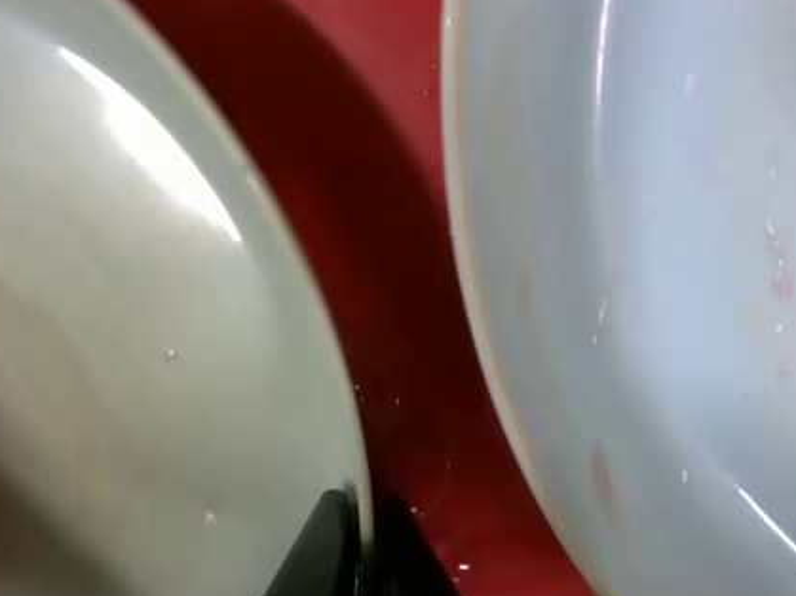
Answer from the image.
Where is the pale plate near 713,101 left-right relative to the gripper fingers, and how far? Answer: 0.038 metres to the right
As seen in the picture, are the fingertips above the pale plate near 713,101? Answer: no
